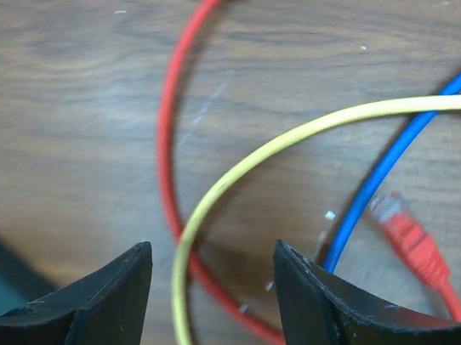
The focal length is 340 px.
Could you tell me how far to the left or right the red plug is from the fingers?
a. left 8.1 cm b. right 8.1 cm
b
